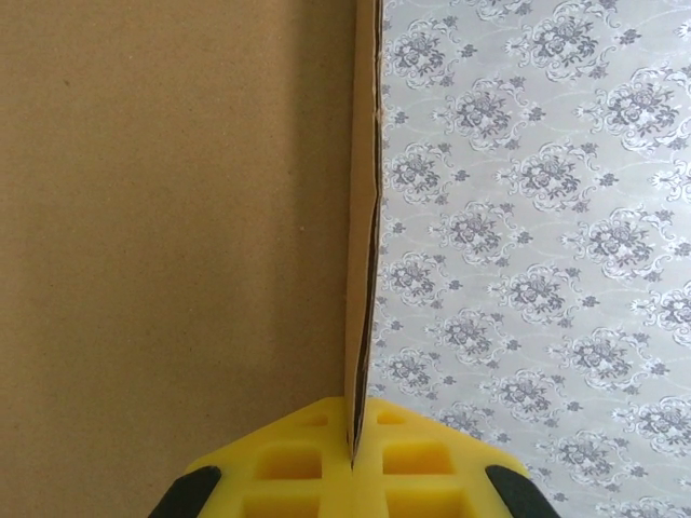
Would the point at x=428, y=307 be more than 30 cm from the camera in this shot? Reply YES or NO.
YES
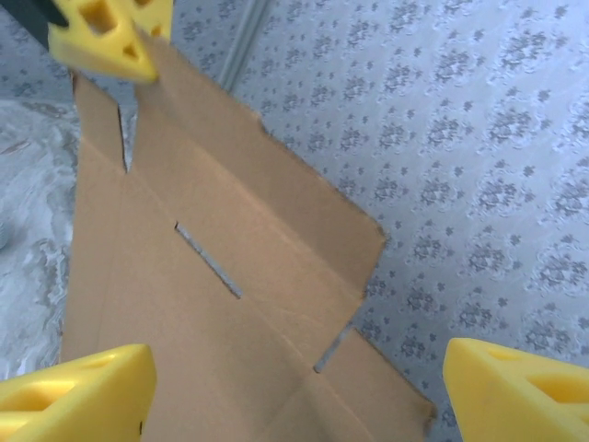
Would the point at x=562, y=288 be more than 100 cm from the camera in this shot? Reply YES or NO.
NO
